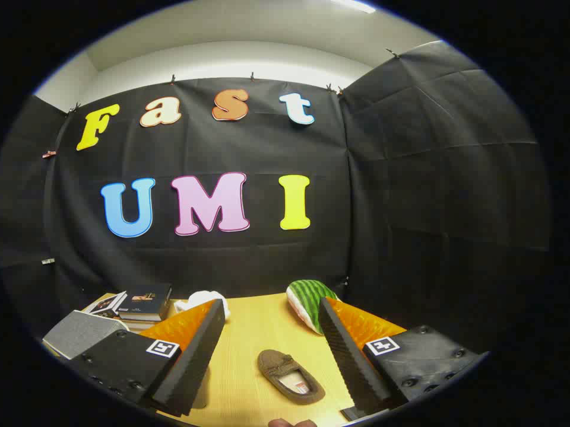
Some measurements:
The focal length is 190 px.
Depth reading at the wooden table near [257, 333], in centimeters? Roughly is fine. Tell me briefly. Maybe 51 centimetres.
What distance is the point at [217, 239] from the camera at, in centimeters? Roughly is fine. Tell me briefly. I'd estimate 89 centimetres.
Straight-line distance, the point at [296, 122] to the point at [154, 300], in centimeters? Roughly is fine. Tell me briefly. About 123 centimetres.
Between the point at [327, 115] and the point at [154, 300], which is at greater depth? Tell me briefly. The point at [327, 115] is farther.
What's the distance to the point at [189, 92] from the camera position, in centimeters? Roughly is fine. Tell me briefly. The camera is 83 centimetres from the point at [189, 92].
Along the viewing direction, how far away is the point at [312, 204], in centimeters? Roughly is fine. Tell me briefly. Approximately 106 centimetres.
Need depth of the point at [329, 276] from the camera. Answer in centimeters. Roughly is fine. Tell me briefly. I'd estimate 109 centimetres.
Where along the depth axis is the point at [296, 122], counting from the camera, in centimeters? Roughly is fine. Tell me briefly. I'd estimate 105 centimetres.
